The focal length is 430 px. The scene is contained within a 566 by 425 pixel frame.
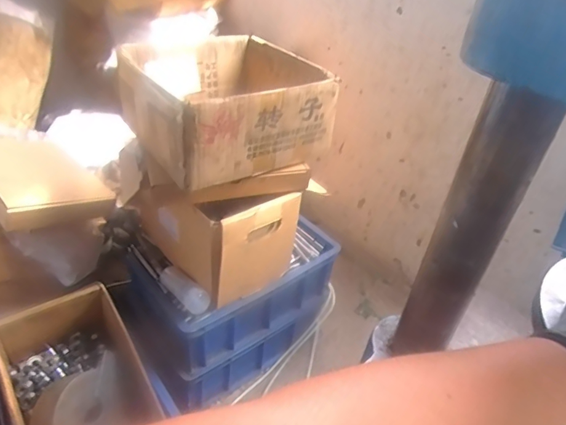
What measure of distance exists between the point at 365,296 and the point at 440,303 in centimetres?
70.0

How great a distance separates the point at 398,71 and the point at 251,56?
40.5 cm

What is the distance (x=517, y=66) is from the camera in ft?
0.997

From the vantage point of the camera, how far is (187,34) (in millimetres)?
1369

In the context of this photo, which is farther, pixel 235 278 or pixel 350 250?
pixel 350 250

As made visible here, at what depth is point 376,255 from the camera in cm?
129.0

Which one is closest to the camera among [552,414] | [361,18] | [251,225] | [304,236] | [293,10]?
[552,414]

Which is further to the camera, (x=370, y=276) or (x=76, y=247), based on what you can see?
(x=370, y=276)

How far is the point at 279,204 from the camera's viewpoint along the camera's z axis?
2.408 feet

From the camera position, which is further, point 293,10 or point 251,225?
point 293,10

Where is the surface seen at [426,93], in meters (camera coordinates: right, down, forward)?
(0.347, -0.288, 1.046)

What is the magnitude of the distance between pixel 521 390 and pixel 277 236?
1.847ft

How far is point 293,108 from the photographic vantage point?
66.2 cm

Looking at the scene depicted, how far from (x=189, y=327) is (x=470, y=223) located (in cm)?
50.9

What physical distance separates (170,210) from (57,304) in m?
0.253

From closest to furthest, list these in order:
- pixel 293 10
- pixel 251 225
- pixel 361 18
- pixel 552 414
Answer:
pixel 552 414, pixel 251 225, pixel 361 18, pixel 293 10

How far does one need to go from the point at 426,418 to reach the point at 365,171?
110.0 centimetres

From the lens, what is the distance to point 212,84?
2.857ft

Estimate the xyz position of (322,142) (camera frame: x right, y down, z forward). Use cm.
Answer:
(6.9, -12.3, 75.6)

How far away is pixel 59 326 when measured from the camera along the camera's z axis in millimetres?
787

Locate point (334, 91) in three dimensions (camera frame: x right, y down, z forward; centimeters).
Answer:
(8.3, -19.6, 69.9)

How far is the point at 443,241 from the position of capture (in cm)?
44.2

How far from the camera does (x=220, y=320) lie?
78.8 cm
